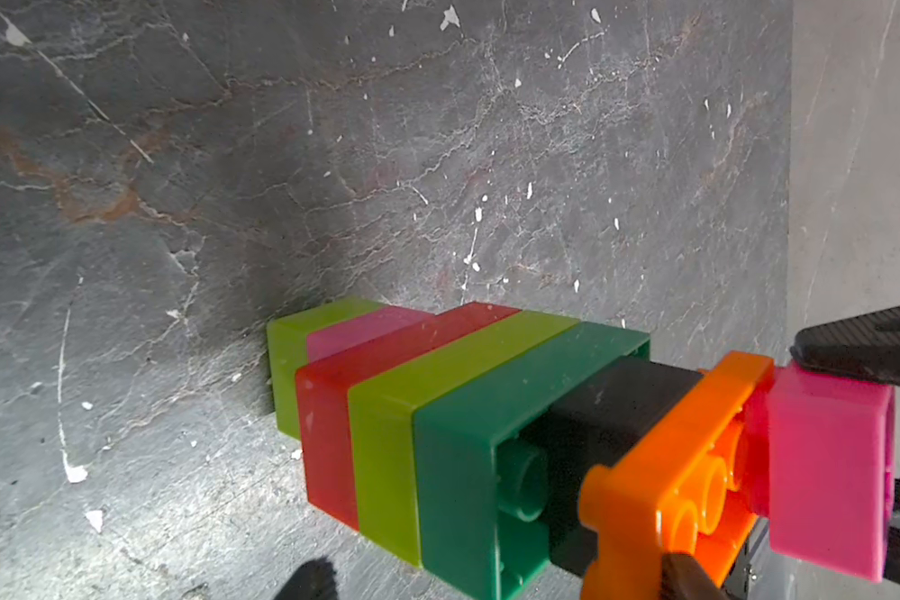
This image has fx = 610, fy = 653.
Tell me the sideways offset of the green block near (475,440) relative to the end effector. 0.3 cm left
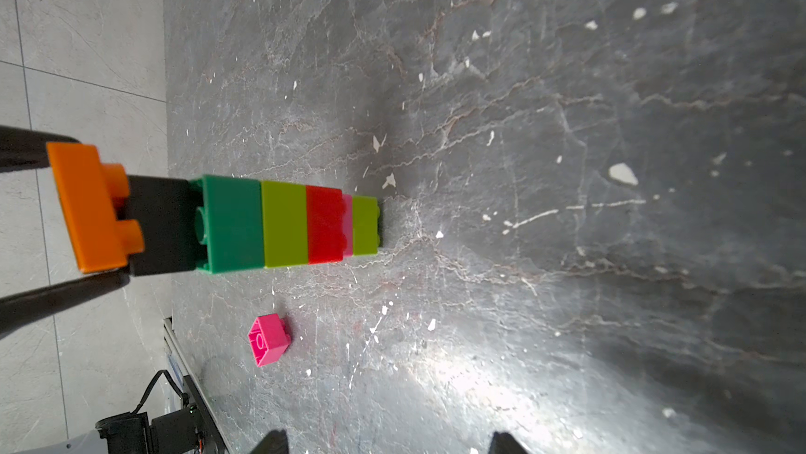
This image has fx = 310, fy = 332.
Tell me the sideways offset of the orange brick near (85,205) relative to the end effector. 8.8 cm left
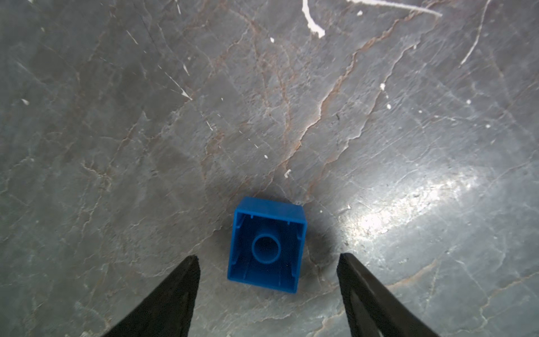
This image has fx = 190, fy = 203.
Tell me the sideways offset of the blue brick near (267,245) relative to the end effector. 0.1 cm left
